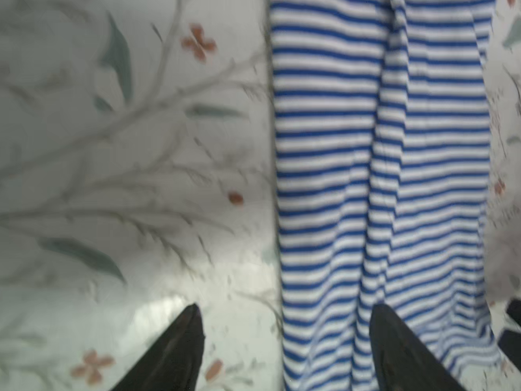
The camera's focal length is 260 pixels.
Based on the wrist camera, what up or down move of the end effector aligns it with the striped cloth at 381,4? (Unit: inches)
up 3.9
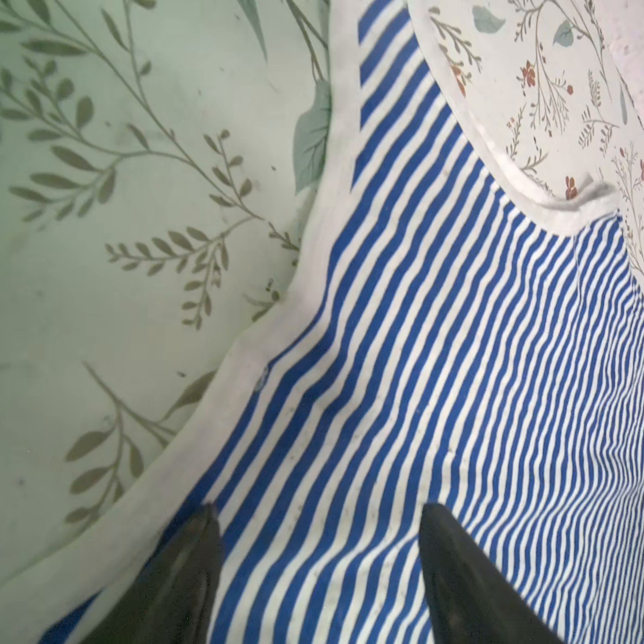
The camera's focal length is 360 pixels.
Based on the wrist camera, what up or down move of the end effector aligns it with the floral table cover at 83,153? (Unit: inches)
up 3.2
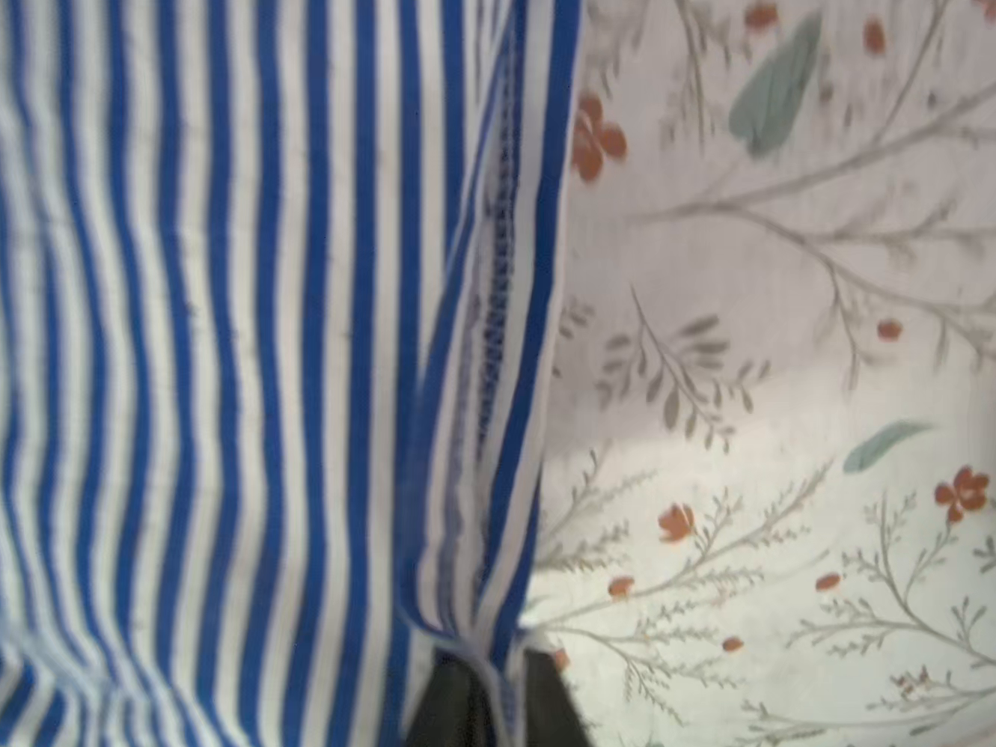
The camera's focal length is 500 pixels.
Based on the wrist camera, what up or down move of the end effector aligns it with the floral table cover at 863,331? (Unit: inches)
up 1.5
